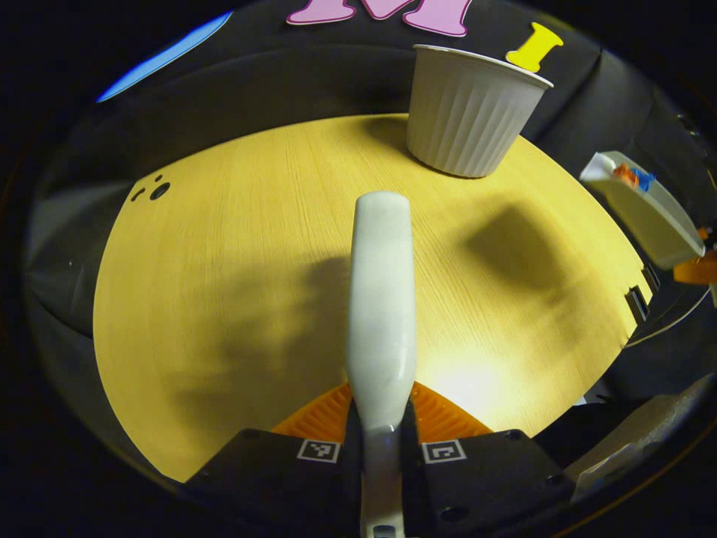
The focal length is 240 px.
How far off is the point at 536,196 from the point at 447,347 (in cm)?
35.2

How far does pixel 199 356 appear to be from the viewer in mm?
197

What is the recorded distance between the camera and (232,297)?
0.759 ft

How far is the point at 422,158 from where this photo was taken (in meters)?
0.328

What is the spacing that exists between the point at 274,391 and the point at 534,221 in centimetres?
43.0

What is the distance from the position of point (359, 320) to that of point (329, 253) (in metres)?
0.160

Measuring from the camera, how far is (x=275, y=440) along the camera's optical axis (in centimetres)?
6.6

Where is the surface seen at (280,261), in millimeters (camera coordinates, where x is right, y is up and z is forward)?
(-86, 9, 253)

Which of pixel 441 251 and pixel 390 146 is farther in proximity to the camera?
pixel 390 146

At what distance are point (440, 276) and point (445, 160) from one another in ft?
0.683

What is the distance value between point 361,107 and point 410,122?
0.188 m

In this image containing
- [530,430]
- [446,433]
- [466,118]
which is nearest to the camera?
[446,433]

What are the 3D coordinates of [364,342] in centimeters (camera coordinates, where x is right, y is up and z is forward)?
(0.2, -3.8, 10.4)

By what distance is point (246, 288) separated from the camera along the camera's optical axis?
237mm

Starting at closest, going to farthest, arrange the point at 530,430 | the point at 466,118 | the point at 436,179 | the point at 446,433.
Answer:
1. the point at 446,433
2. the point at 530,430
3. the point at 466,118
4. the point at 436,179

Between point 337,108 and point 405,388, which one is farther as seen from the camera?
point 337,108

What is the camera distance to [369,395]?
0.095 meters

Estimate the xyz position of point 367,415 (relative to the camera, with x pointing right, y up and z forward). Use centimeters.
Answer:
(0.3, -7.8, 9.3)

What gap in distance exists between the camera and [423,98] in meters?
0.236

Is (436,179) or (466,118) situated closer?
(466,118)

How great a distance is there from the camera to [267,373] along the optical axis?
196 millimetres

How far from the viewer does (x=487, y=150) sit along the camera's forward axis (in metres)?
0.269

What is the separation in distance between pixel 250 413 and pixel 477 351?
0.782 ft
